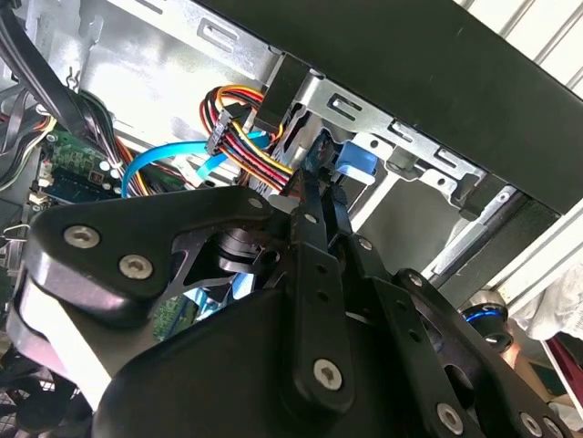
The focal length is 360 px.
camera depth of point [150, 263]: 7 cm
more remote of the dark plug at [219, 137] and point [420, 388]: The dark plug at [219, 137]
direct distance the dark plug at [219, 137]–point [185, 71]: 16 cm
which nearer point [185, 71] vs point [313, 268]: Point [313, 268]
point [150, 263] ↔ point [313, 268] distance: 4 cm
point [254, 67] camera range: 12 cm
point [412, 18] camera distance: 10 cm
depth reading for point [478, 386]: 9 cm
